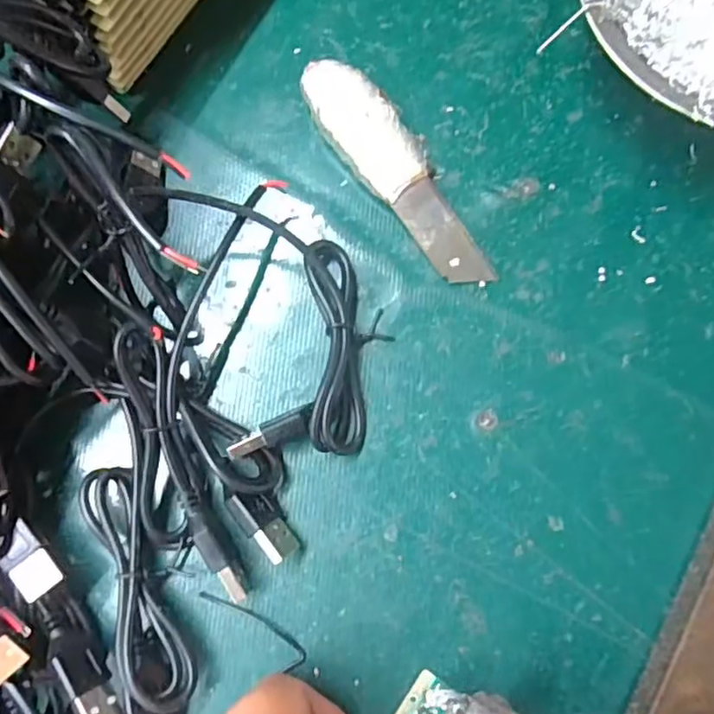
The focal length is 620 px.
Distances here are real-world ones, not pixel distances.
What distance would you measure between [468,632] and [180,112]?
22.2cm

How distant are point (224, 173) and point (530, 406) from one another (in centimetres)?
14.6

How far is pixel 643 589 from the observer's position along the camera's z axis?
0.21 meters

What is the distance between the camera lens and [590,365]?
222 millimetres

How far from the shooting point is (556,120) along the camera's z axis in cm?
23.8

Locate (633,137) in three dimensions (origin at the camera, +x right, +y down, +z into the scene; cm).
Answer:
(10.4, -8.3, 23.5)

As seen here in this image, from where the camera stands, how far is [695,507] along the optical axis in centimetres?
21.1

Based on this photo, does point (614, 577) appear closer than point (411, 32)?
Yes

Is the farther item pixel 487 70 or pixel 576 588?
pixel 487 70

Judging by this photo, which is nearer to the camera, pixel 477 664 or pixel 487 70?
pixel 477 664

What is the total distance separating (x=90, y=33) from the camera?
219 mm

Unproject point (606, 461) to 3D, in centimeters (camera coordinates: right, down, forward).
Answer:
(8.7, 3.6, 21.6)

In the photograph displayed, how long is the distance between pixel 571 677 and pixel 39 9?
0.905 ft

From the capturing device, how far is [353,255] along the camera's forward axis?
0.23 meters

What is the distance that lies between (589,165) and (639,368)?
0.08 meters

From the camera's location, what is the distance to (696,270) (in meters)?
0.23

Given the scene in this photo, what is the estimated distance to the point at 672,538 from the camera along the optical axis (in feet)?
0.69

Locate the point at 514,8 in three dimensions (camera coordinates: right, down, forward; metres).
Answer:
(0.063, -0.138, 0.246)

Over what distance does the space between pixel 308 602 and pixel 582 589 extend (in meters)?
0.09

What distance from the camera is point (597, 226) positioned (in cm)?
23.0

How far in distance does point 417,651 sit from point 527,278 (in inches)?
5.36
